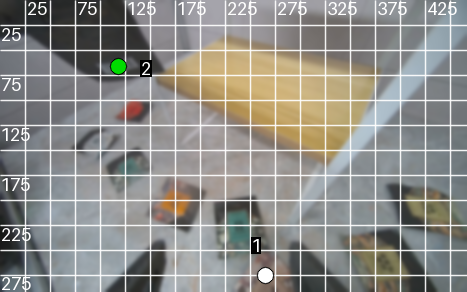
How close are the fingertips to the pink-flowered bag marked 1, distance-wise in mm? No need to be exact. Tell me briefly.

About 189 mm from the pink-flowered bag marked 1.

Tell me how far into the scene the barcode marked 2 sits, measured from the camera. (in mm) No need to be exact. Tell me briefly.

185 mm or so.

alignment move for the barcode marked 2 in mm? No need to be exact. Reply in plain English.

124 mm to the left and 89 mm up to line up with the barcode marked 2.

